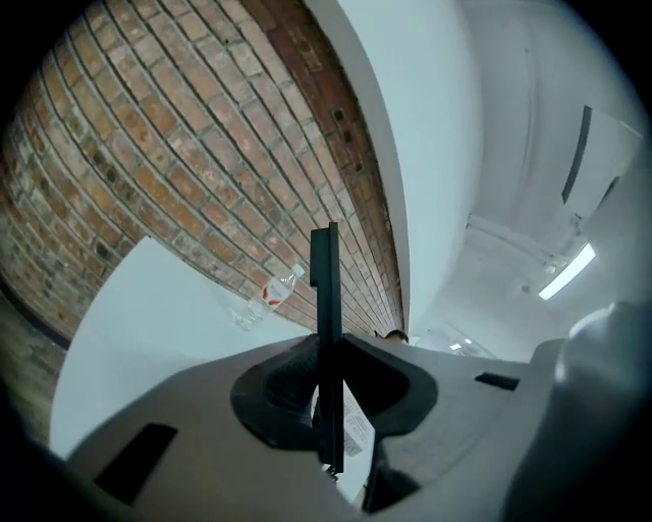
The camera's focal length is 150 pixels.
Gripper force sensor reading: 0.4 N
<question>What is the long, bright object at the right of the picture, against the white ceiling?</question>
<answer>It is a ceiling light that is switched on.</answer>
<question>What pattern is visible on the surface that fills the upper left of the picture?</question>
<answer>It shows rows of reddish-brown and tan bricks separated by mortar lines.</answer>
<question>Measure how far the point @ (326,295) and pixel (462,293) are from each other.</question>
<answer>289.8 cm</answer>
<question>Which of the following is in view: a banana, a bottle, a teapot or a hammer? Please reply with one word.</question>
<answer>Bottle</answer>
<question>Depth to pixel (438,141), please.</question>
<answer>47.4 cm</answer>
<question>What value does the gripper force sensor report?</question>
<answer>It reports 0.4 N.</answer>
<question>So how far is pixel (249,252) from pixel (438,141)?</question>
<answer>86.6 cm</answer>
